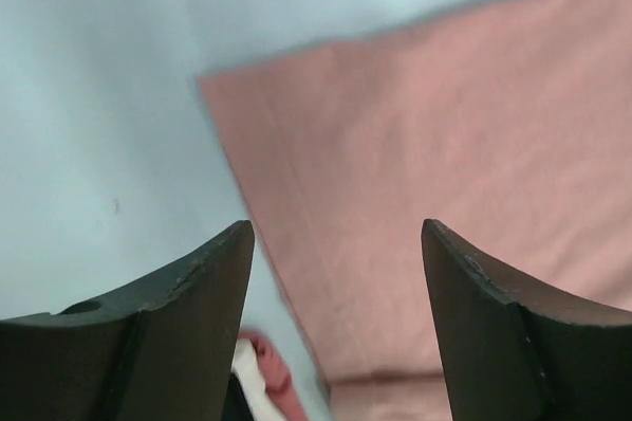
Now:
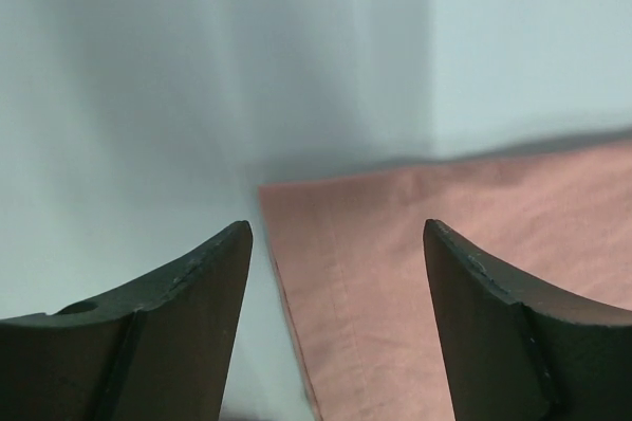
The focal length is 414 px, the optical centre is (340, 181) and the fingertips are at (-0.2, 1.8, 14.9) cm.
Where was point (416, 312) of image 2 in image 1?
[367, 196]
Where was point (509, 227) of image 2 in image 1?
[437, 98]
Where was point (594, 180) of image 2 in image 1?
[507, 39]
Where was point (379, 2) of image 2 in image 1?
out of view
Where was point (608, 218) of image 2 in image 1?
[531, 78]
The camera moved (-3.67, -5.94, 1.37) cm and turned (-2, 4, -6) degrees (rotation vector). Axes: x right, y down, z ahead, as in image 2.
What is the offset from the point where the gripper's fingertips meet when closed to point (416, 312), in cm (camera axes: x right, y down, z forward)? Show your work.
Match in image 1: (367, 196)
Lens distortion: small
Without the rotation = (367, 196) rotated by (2, -4, 6) degrees = (337, 183)
Disparity in y = 183 - 312 = -129 px
Pixels from centre = 183 - 181 = 2 px
Depth = (focal length * move down - pixels from centre * move ahead) / disparity = (414 * (-5.94) - 2 * 1.37) / (-129) = (-2459.16 - 2.74) / (-129) = -2461.9 / (-129) = 19.1 cm
Right of the camera = (x - centre x) * depth / focal length = (416 - 340) * 19.1 / 414 = 3.5 cm
Down from the camera = (y - centre y) * depth / focal length = (312 - 181) * 19.1 / 414 = 6.0 cm
From the fingertips = (right, down, depth) - fingertips = (3.5, 6.0, 19.1) - (-0.2, 1.8, 14.9) = (3.7, 4.2, 4.2) cm
Between the fingers? no
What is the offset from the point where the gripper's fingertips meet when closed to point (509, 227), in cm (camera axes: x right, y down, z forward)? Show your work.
Match in image 1: (437, 98)
Lens distortion: small
Without the rotation = (437, 98) rotated by (2, -4, 6) degrees = (416, 93)
Disparity in y = 93 - 227 = -134 px
Pixels from centre = 93 - 181 = -88 px
Depth = (focal length * move down - pixels from centre * move ahead) / disparity = (414 * (-5.94) - (-88) * 1.37) / (-134) = (-2459.16 - (-120.56)) / (-134) = -2338.6 / (-134) = 17.5 cm
Right of the camera = (x - centre x) * depth / focal length = (509 - 340) * 17.5 / 414 = 7.1 cm
Down from the camera = (y - centre y) * depth / focal length = (227 - 181) * 17.5 / 414 = 1.9 cm
From the fingertips = (right, down, depth) - fingertips = (7.1, 1.9, 17.5) - (-0.2, 1.8, 14.9) = (7.3, 0.1, 2.6) cm
Between the fingers? no
